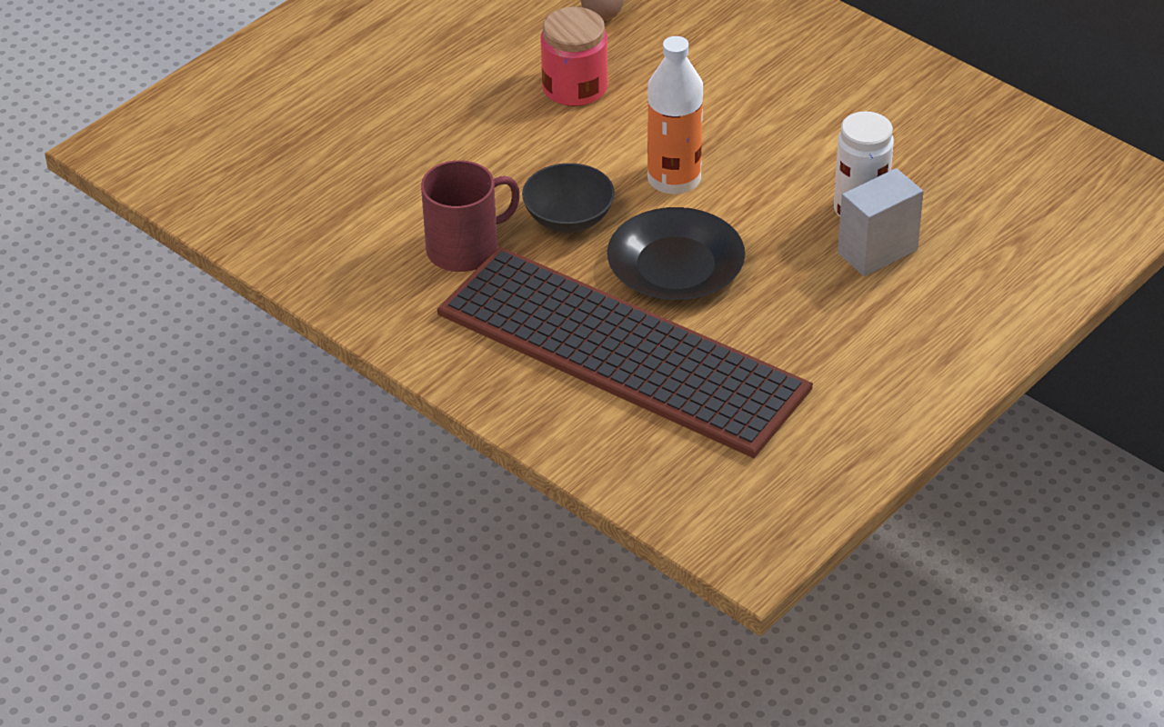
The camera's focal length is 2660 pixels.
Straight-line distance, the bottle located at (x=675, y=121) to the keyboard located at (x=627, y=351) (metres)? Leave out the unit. 0.32
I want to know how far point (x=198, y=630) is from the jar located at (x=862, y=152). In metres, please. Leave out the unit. 1.18
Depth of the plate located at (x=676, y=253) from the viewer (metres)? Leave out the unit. 3.21
